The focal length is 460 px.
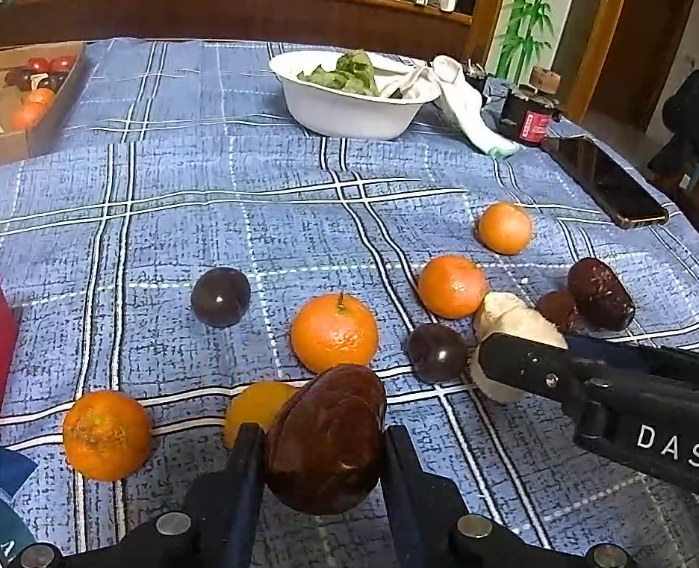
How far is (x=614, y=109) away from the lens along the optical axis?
3761mm

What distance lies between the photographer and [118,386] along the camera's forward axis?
0.165m

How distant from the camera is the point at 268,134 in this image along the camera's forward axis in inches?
14.15

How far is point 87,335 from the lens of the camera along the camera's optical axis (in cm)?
18.2

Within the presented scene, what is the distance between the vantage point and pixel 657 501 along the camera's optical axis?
16.4 centimetres

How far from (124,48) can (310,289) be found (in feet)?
1.658

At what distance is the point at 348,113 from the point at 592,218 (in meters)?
0.230

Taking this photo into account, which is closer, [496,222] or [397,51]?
[496,222]

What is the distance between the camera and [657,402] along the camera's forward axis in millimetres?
90

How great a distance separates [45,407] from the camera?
15.1cm

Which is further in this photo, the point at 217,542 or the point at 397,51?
the point at 397,51

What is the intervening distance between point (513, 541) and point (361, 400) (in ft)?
0.173

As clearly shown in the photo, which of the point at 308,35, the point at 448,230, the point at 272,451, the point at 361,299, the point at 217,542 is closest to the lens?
the point at 217,542

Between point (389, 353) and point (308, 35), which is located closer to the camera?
point (389, 353)

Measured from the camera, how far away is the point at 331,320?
7.10 inches

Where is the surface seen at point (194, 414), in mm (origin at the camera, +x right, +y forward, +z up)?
(-59, 164, -50)

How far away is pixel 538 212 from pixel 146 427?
12.76 inches

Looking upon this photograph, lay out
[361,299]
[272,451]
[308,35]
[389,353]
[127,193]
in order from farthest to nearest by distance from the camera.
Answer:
[308,35] > [127,193] > [361,299] > [389,353] > [272,451]

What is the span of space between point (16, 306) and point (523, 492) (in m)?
0.251

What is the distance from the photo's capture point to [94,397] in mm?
135

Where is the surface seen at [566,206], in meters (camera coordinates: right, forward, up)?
(0.192, 0.370, 0.070)

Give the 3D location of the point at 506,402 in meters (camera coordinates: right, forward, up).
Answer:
(0.070, 0.189, -0.051)

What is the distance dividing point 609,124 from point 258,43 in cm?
419.7
